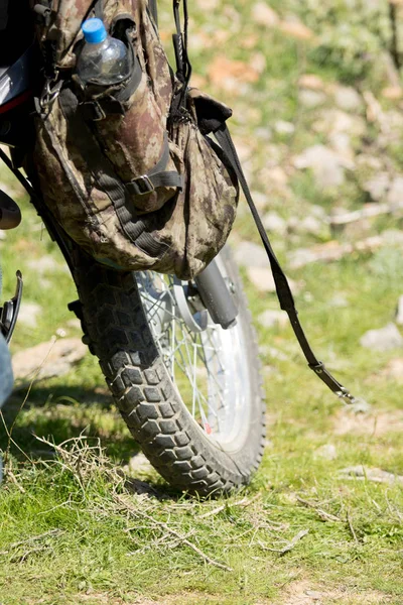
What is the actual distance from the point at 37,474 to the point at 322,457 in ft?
5.82

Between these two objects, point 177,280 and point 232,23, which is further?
point 232,23

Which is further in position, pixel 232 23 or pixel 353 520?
pixel 232 23

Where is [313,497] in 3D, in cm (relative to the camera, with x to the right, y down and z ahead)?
(40, 69, 680)

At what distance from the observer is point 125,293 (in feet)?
20.1

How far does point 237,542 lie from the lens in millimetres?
6020

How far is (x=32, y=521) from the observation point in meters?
6.01

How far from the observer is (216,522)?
20.3ft

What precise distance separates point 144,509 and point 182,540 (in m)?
0.35

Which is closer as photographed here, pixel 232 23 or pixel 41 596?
pixel 41 596

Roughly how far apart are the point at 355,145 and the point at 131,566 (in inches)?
418

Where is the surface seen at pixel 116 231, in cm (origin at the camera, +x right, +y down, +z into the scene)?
(-24, -20, 549)

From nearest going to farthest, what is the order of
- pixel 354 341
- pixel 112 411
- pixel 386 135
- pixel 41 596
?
pixel 41 596, pixel 112 411, pixel 354 341, pixel 386 135

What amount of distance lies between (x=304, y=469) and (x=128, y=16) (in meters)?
2.73

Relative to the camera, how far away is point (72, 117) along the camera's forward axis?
5.19 meters

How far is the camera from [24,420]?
8078 millimetres

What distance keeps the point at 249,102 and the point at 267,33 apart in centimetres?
168

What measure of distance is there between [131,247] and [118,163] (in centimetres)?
34

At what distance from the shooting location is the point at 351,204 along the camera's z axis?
14539mm

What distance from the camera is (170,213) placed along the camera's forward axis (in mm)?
5789

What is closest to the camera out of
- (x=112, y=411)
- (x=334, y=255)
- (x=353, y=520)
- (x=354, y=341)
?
(x=353, y=520)

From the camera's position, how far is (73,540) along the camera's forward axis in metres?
5.84

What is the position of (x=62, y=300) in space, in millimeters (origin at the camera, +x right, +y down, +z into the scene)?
(-817, -9, 11250)
